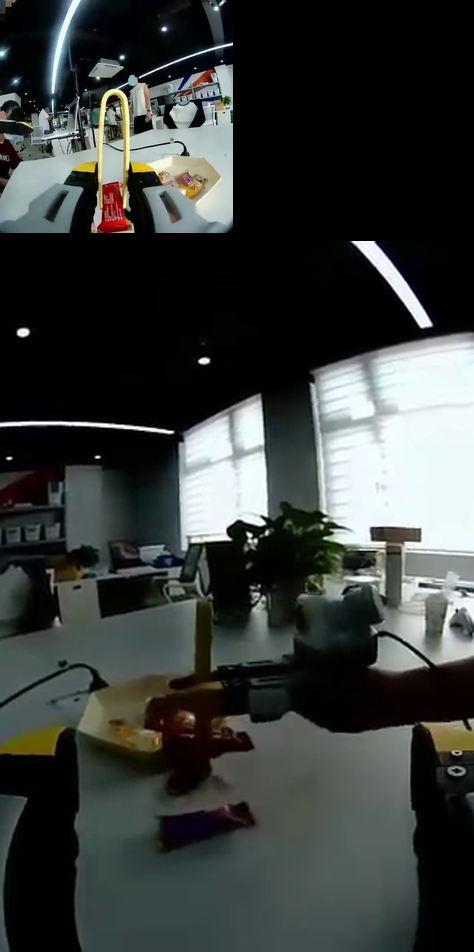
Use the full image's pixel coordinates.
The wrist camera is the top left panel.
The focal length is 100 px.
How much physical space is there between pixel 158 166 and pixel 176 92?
5113 millimetres

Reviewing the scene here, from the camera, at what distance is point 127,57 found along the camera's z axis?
9.961ft

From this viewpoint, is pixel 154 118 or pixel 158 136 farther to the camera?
pixel 154 118

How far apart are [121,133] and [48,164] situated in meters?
4.278

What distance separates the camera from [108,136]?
4.833 metres

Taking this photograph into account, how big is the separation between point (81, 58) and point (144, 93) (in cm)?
228.8

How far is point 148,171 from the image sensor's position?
0.267 ft

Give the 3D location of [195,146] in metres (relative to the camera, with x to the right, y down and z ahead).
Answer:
(0.357, 0.135, 0.345)

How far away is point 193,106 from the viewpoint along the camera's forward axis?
0.802 metres

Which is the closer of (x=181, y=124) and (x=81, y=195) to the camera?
(x=81, y=195)

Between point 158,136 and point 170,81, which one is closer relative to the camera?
point 158,136

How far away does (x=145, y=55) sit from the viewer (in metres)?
2.993

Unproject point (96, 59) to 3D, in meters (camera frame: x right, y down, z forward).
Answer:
(-0.606, -1.749, 2.740)

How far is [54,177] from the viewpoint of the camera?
0.854 ft

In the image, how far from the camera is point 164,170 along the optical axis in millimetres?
245

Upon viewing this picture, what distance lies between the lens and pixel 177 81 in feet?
14.235

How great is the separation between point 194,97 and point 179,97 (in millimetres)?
839
